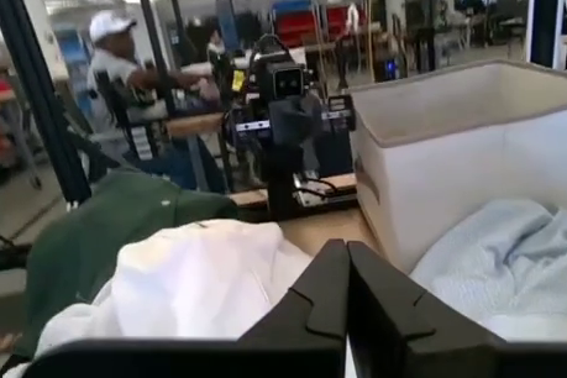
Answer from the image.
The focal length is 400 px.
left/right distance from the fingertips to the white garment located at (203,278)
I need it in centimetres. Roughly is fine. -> Looks like 11 cm to the left.
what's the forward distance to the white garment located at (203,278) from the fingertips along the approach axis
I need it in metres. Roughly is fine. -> The white garment located at (203,278) is 0.21 m ahead.
